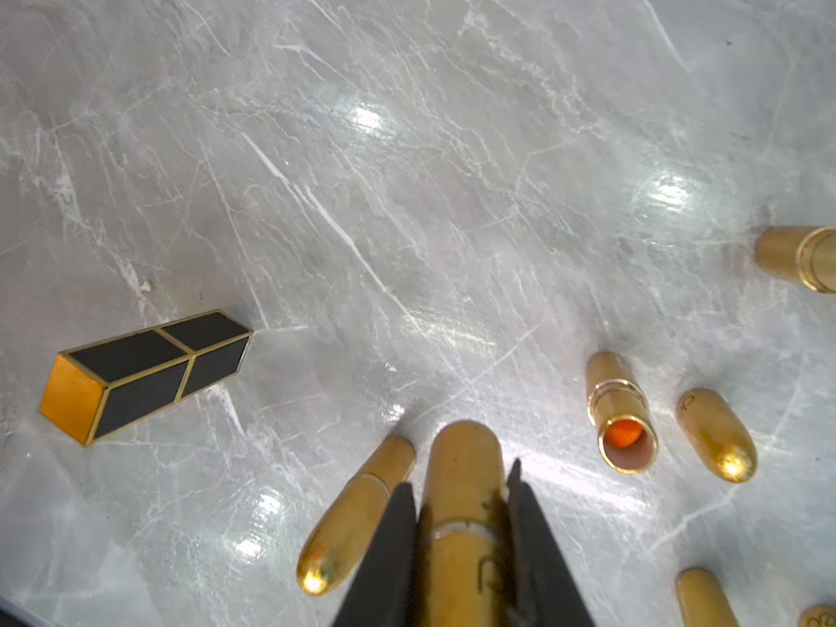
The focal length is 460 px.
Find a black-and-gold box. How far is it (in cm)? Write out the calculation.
Pixel: (120, 378)
Opposite edges: (128, 334), (164, 408)
Size in the image = √((164 − 128)² + (408 − 334)²) = 82 px
Real size ≈ 3.0 cm
Distance = focal length × real size ÷ size in the image = 460 × 3.0 ÷ 82 = 16.8 cm
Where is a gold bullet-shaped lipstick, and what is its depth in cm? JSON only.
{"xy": [338, 540], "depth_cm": 14.9}
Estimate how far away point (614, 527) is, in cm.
19.2
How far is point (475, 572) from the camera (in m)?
0.070
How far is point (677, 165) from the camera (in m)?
0.179
